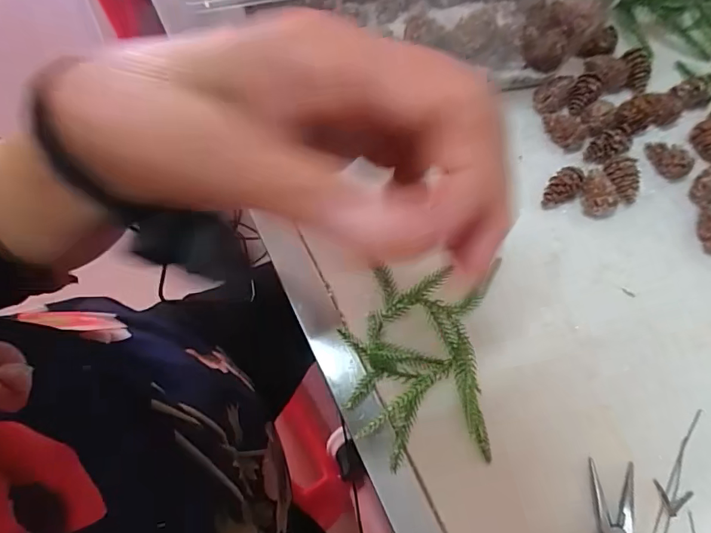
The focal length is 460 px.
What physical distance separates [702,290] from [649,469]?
0.135 metres

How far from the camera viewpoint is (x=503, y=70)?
35.8 cm

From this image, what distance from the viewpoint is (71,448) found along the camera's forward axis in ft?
0.754

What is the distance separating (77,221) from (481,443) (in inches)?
10.64

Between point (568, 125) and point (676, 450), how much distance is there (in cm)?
23.8

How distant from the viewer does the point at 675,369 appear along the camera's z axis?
317 mm

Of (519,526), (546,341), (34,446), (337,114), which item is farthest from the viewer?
(546,341)

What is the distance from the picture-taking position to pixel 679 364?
1.042 feet

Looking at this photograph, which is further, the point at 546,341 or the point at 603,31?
the point at 603,31

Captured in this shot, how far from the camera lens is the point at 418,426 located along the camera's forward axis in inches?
12.23

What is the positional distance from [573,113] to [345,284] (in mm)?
279

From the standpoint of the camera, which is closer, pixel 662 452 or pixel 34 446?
pixel 34 446

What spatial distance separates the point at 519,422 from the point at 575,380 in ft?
0.164

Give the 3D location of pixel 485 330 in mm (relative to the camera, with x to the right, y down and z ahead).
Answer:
(93, 46, 328)

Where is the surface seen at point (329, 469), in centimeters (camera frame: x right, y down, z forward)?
(-4.6, 35.8, 80.4)

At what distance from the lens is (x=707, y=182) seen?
334 millimetres

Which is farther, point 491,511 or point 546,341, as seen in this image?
point 546,341

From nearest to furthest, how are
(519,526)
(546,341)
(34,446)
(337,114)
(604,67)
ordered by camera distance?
(337,114) → (34,446) → (519,526) → (546,341) → (604,67)

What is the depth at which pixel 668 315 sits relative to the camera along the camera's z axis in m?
0.329

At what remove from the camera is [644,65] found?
0.358 metres

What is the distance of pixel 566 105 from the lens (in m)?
0.362

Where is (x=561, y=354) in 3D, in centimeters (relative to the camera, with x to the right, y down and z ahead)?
(14.6, 6.2, 32.3)

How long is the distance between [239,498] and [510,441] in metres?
0.187
